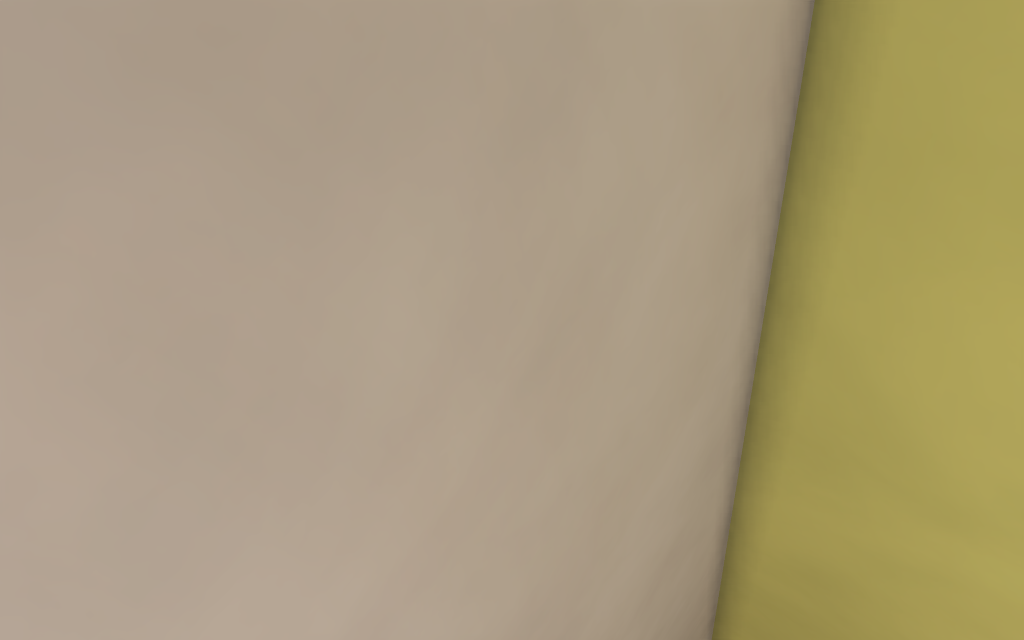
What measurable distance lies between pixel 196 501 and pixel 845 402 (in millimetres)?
611

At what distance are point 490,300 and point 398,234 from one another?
0.08 m

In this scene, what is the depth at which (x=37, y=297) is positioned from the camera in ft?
0.68

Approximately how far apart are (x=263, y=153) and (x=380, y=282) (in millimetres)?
78

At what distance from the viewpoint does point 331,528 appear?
364 mm

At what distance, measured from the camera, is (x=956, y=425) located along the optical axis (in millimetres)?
706

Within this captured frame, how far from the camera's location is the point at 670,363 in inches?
24.40

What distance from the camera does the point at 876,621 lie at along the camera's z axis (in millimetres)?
1075

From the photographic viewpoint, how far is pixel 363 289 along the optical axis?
12.02 inches

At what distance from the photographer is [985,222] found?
54.5 cm

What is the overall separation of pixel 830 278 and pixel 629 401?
190mm

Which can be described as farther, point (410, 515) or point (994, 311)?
point (994, 311)

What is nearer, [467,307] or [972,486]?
[467,307]

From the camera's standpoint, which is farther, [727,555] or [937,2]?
[727,555]

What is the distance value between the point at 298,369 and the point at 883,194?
41.4 cm

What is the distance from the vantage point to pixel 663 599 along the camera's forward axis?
1.03 metres

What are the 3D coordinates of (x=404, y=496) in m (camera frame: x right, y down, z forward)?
(-0.044, 0.073, 0.401)

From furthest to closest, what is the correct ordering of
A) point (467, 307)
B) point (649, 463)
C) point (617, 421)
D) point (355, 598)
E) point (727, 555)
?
1. point (727, 555)
2. point (649, 463)
3. point (617, 421)
4. point (355, 598)
5. point (467, 307)

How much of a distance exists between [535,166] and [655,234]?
5.78 inches

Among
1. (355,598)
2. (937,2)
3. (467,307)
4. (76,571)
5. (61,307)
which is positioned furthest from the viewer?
(937,2)

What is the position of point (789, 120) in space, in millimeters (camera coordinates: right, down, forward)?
(164, -118, 574)

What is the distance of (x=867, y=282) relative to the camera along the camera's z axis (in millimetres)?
652

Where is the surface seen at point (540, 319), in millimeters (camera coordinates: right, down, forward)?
(12, 0, 425)
